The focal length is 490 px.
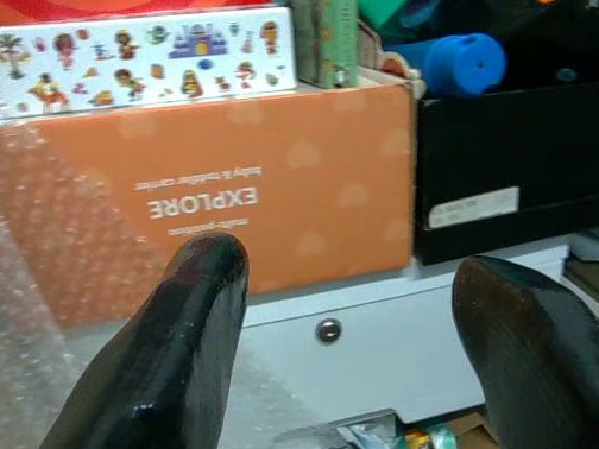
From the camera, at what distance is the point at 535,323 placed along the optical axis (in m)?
0.068

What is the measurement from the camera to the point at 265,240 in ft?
1.091

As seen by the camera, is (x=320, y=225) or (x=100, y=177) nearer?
(x=100, y=177)

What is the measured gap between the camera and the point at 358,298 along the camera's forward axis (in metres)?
0.378

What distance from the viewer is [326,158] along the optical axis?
0.314 metres

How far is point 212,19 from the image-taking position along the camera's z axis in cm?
29.8

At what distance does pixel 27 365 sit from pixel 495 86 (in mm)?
339

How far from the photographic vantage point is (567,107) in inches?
12.71

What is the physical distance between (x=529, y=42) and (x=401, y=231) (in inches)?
6.02

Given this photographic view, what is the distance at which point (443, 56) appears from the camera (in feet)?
0.965

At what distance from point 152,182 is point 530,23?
0.261 metres

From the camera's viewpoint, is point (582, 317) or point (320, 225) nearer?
point (582, 317)

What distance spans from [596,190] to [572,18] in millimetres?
140

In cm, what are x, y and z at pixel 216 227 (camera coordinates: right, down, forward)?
(-5.4, 0.2, 31.9)

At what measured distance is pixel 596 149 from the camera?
0.345m

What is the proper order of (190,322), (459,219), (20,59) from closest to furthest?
(190,322) < (20,59) < (459,219)

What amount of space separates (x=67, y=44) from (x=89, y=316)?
17.0 cm

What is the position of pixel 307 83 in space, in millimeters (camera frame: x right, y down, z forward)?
(5, -94, 326)

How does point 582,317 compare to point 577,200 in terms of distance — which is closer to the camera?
point 582,317

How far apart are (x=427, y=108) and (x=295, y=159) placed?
9.1cm

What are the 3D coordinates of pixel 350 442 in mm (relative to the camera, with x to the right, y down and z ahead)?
(48, 206, 449)

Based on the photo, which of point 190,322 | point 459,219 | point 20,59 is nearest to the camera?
point 190,322

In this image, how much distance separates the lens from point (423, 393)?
43.9 centimetres
